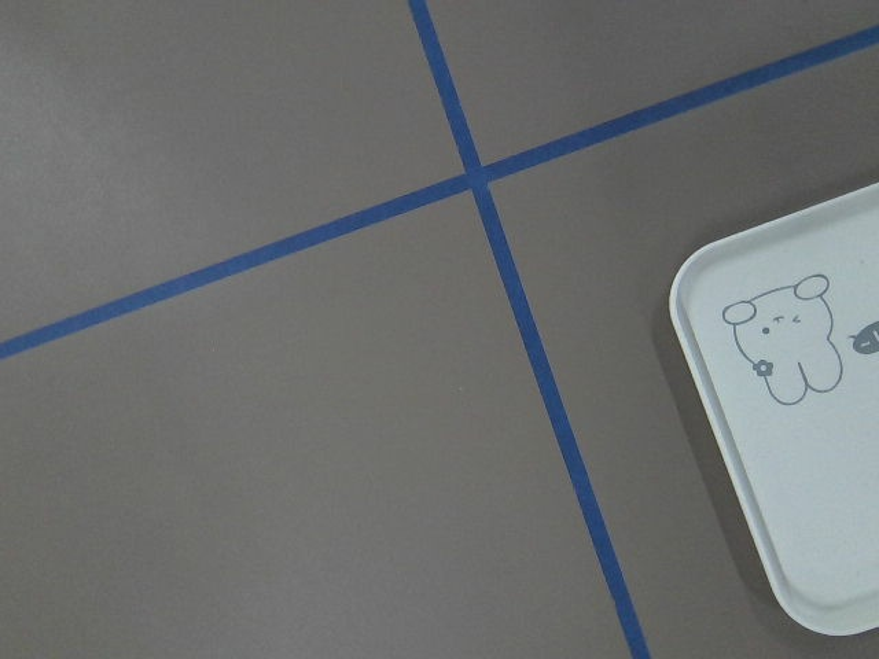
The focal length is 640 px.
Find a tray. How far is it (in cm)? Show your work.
Location: (773, 302)
Opposite edges: (774, 221), (774, 591)
Apparent size = 591 - 221 = 370 px
Real size ~ 19.8 cm
Distance from the camera = focal length * real size / apparent size = 640 * 19.8 / 370 = 34.2 cm
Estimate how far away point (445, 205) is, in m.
0.369
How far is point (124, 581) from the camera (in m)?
0.383
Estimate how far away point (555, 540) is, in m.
0.361
